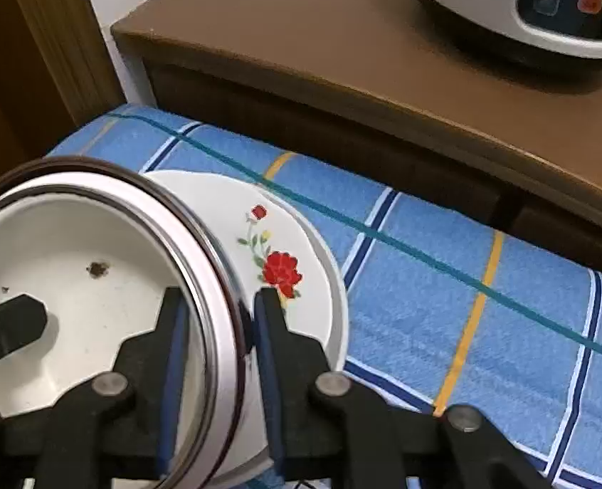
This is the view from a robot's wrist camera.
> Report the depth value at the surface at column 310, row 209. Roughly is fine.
Maybe 280 mm.
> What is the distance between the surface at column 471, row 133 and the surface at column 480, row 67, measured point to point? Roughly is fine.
That's roughly 80 mm.
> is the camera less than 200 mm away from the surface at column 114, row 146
nope
